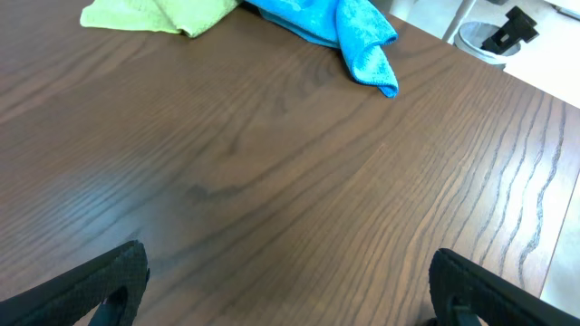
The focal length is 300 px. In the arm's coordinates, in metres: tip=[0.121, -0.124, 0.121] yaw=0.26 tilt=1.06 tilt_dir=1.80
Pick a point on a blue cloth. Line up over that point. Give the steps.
Blue cloth: at (345, 25)
Spot straight below the gripper: (276, 325)
Offset right in the image ~ 0.071 m
Offset up in the image ~ 0.306 m
Image right, in the arm's axes = (cos(yaw), sin(yaw)) = (cos(0.26), sin(0.26)) = (0.966, 0.257)
Image up, in the arm's axes = (-sin(yaw), cos(yaw)) = (-0.257, 0.966)
Move = offset right * image right + offset up * image up = 0.071 * (0.966, 0.257) + 0.306 * (-0.257, 0.966) = (-0.010, 0.314) m
Goal = tip + move = (0.121, -0.124) + (-0.010, 0.314) = (0.111, 0.190) m
Distance to move = sqrt((-0.010)**2 + 0.314**2) = 0.314 m
Lined up already (within 0.02 m)? 0.314 >= 0.02, so no
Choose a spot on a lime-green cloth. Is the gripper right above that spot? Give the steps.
Lime-green cloth: at (172, 16)
Spot straight below the gripper: (276, 325)
Offset right in the image ~ -0.138 m
Offset up in the image ~ 0.325 m
Image right, in the arm's axes = (cos(yaw), sin(yaw)) = (cos(0.26), sin(0.26)) = (0.966, 0.257)
Image up, in the arm's axes = (-sin(yaw), cos(yaw)) = (-0.257, 0.966)
Move = offset right * image right + offset up * image up = -0.138 * (0.966, 0.257) + 0.325 * (-0.257, 0.966) = (-0.217, 0.278) m
Goal = tip + move = (0.121, -0.124) + (-0.217, 0.278) = (-0.096, 0.154) m
Distance to move = sqrt((-0.217)**2 + 0.278**2) = 0.353 m
Lined up (within 0.02 m)? 0.353 >= 0.02, so no
